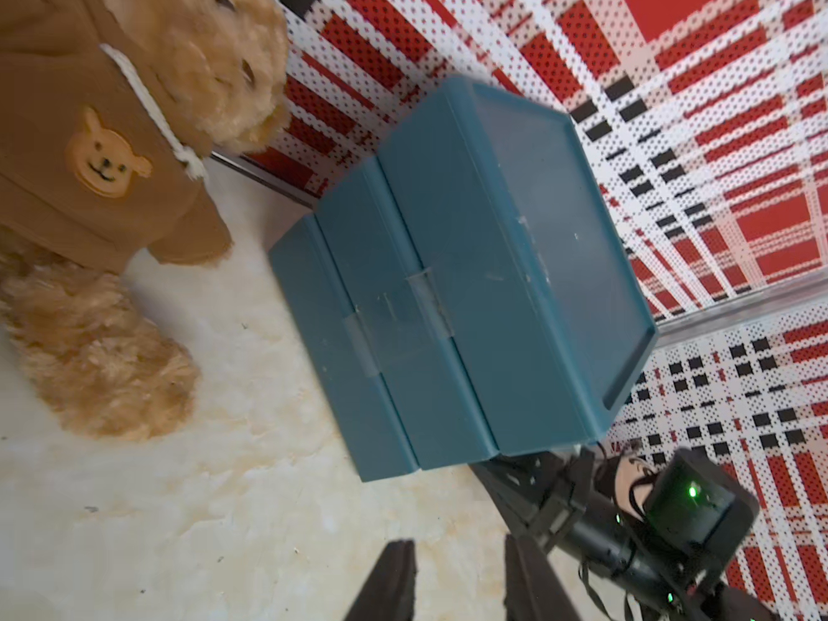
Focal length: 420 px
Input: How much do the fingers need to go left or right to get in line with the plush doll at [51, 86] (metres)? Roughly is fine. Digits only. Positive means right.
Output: -0.18
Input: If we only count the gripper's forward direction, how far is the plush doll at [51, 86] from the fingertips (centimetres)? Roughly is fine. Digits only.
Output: 15
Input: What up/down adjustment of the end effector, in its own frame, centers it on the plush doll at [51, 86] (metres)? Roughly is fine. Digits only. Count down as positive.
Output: -0.09
